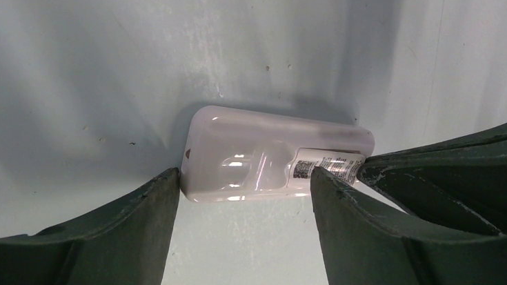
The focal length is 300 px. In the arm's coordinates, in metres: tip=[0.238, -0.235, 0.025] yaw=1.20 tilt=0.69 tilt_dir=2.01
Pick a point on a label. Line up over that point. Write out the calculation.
Label: pixel (341, 163)
Spot straight below the gripper: (243, 174)
Offset right in the picture: about 0.064 m
Offset up in the picture: about -0.008 m (measured in the arm's xy plane; from this camera angle, the point appears above the landing spot)
Picture right, in the arm's axes = (cos(yaw), sin(yaw)) = (cos(1.20), sin(1.20)) = (0.362, 0.932)
Picture up, in the arm's axes = (-sin(yaw), cos(yaw)) = (-0.932, 0.362)
Move = offset right * picture right + offset up * picture up = 0.064 * (0.362, 0.932) + (-0.008) * (-0.932, 0.362) = (0.031, 0.057) m
Goal = tip + move = (0.238, -0.235) + (0.031, 0.057) = (0.269, -0.178) m
Distance to move = sqrt(0.031^2 + 0.057^2) = 0.065 m
Lined up before moving (within 0.02 m)? 0.065 >= 0.02, so no
